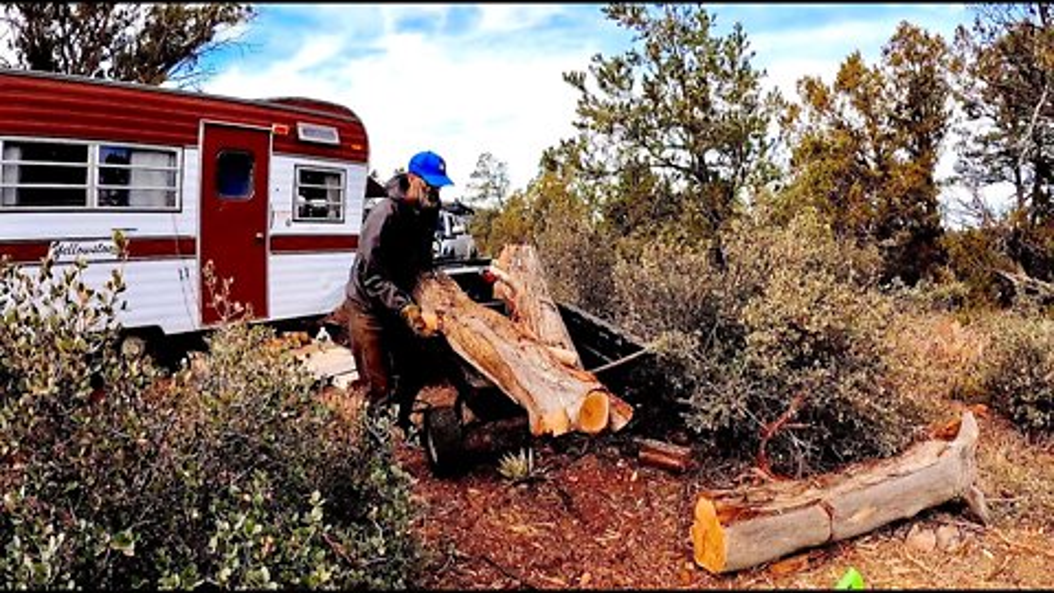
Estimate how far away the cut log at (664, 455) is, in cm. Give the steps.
Endpoints: (638, 449), (693, 462)
True size ≈ 35.1 cm
Apparent size = sqrt((693 - 638)^2 + (462 - 449)^2) = 57 px
Focal length ≈ 950 px
Depth = focal length * true size / apparent size = 950 * 35.1 / 57 = 585.0 cm
